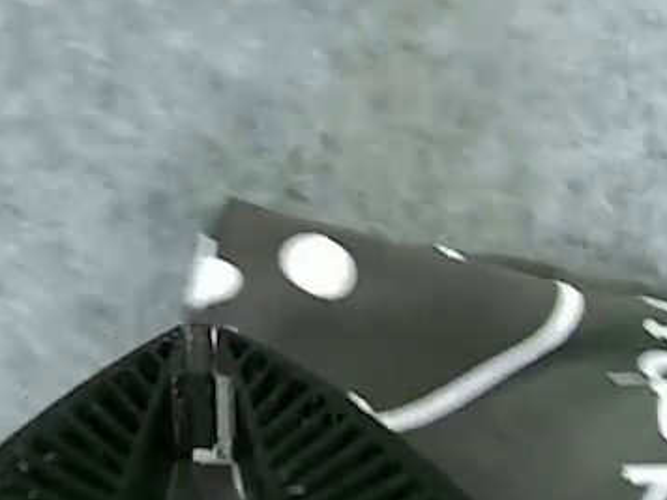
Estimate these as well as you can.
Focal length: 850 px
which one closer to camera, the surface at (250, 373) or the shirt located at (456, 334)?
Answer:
surface at (250, 373)
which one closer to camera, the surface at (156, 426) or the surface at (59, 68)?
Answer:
surface at (156, 426)
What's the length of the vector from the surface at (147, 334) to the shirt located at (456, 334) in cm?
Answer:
5.5
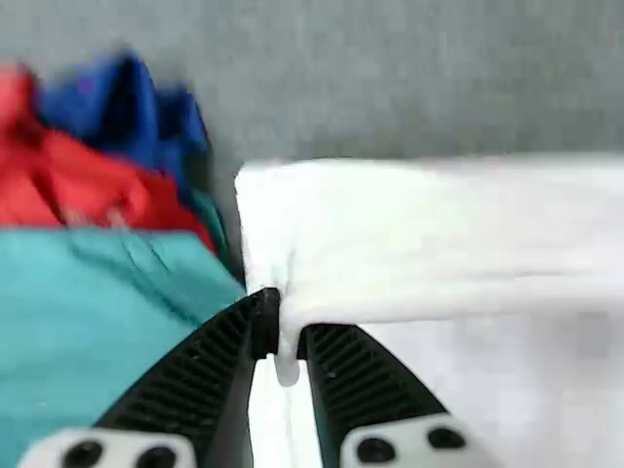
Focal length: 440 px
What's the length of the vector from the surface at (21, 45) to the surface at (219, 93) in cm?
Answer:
10.3
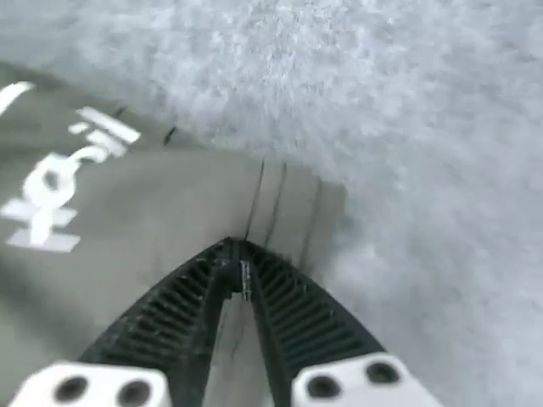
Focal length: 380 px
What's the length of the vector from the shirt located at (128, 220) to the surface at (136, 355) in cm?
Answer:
6.6
